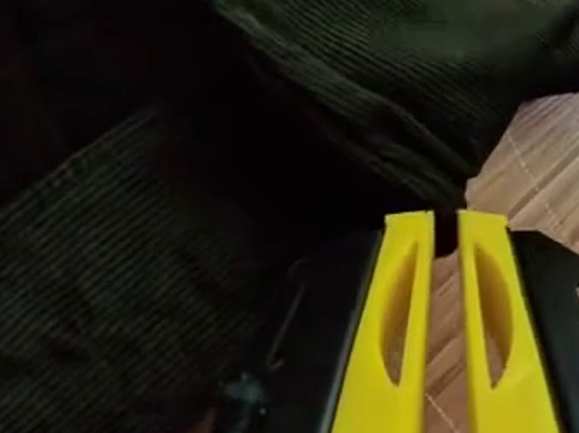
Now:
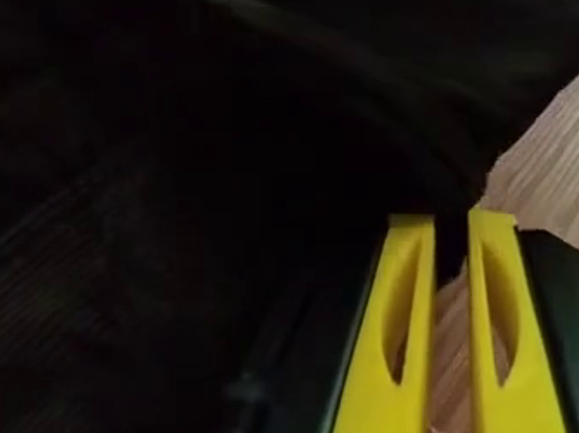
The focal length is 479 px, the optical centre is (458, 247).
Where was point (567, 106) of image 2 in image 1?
[516, 180]
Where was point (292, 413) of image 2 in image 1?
on the gripper
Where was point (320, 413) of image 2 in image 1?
on the gripper
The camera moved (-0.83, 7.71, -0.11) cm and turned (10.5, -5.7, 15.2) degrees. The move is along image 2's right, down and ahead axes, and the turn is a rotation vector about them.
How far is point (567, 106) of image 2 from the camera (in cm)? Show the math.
In image 1: (516, 180)
Lens distortion: small
Without the rotation = (516, 180) rotated by (-10.5, 5.7, -15.2) degrees = (555, 248)
Parallax in y = 248 - 106 = 142 px
Pixels from centre = 248 - 247 = 1 px
Depth = (focal length * move down - pixels from centre * move ahead) / parallax = (479 * 7.71 - 1 * (-0.11)) / 142 = (3693.09 - (-0.11)) / 142 = 3693.2 / 142 = 26.0 cm
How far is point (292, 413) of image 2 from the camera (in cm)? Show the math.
In image 1: it moves with the camera, so can't triangulate
Estimated depth ≈ 7.2 cm
